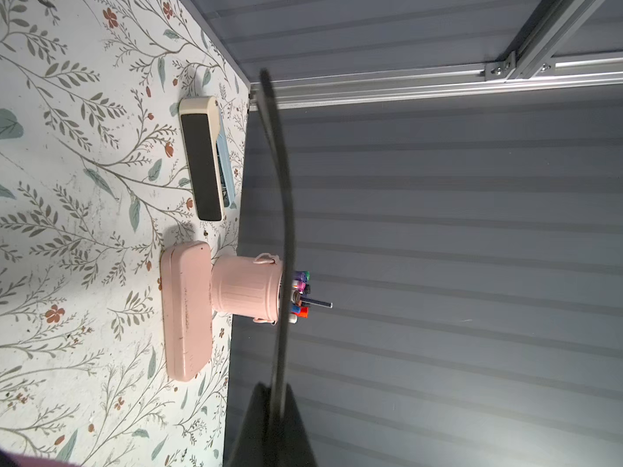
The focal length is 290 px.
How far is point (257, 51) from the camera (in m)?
0.506
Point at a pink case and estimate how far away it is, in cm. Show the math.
Location: (187, 259)
Endpoints: (184, 243), (192, 378)
Apparent size = √((192 − 184)² + (378 − 243)²) = 135 px
Real size ≈ 16.7 cm
Depth = focal length × real size / apparent size = 290 × 16.7 / 135 = 35.9 cm
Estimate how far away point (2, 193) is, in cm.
19.8
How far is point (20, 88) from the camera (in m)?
0.204
